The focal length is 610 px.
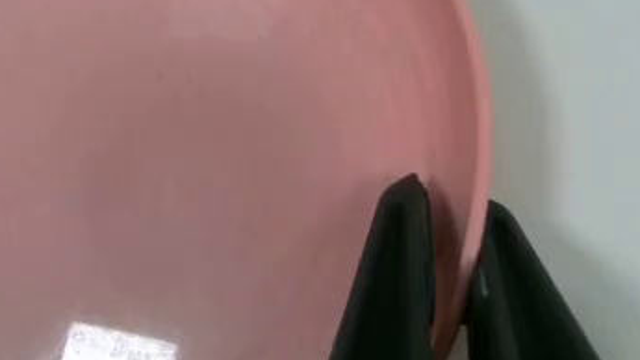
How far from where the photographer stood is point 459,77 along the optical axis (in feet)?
0.415

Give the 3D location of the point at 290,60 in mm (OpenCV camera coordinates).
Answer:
(-7, -30, 157)

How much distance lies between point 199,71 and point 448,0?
0.223 ft

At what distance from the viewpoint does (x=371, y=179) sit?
0.141 m

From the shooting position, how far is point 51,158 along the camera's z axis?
0.167 m

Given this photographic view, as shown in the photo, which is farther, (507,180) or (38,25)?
(38,25)

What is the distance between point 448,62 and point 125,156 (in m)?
0.085

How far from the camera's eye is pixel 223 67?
0.162m

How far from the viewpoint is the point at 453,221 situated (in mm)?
116

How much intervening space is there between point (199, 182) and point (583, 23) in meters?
0.103

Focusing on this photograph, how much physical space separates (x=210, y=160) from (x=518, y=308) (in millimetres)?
92

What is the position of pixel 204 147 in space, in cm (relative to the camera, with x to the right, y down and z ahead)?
(-2.8, -0.8, 15.8)

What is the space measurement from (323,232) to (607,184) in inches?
2.61

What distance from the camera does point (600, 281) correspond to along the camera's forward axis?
0.402ft

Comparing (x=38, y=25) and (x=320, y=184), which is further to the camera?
(x=38, y=25)

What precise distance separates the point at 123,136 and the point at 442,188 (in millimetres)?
86

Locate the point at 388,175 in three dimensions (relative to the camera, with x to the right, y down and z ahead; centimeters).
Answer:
(1.6, -0.1, 13.8)

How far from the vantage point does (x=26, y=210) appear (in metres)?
0.164

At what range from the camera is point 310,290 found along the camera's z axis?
0.458ft

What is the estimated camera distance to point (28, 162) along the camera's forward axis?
0.552 ft
